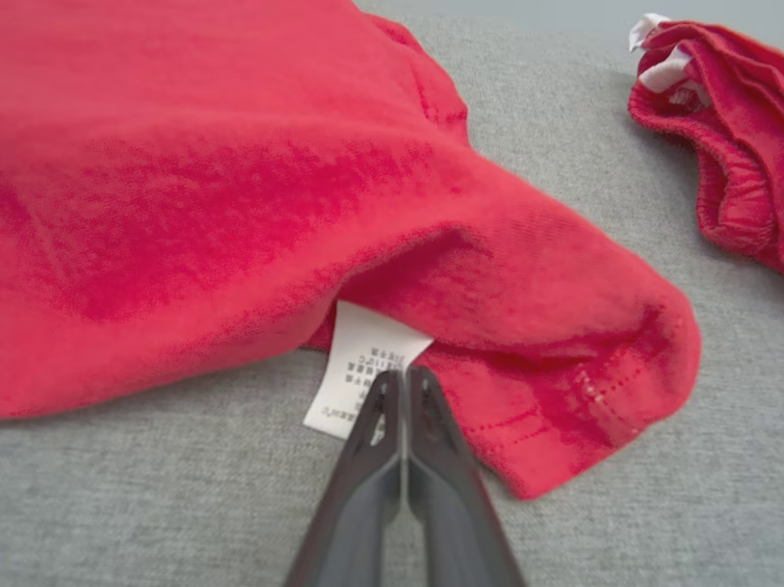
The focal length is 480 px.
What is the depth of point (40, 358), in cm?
10.0
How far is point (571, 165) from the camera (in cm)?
17.4
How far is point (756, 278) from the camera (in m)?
0.156
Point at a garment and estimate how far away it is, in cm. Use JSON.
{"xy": [155, 193], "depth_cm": 9.6}
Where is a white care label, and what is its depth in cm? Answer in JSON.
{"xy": [357, 370], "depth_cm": 11.0}
